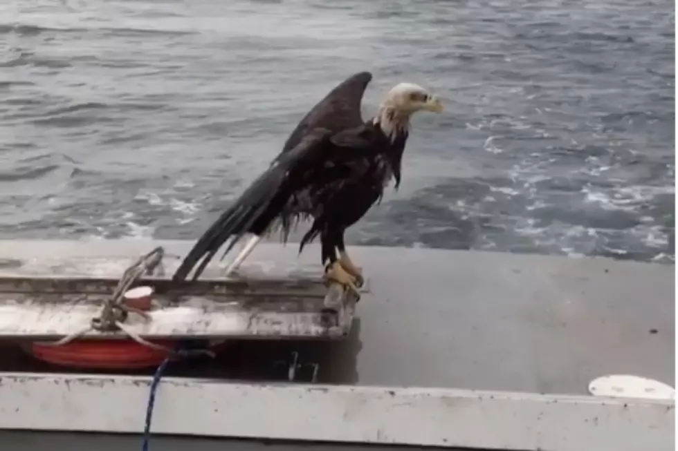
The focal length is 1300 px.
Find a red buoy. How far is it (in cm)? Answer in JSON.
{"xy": [102, 353], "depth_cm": 328.4}
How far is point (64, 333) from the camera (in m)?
3.257
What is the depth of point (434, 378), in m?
3.342
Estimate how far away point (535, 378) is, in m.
3.345
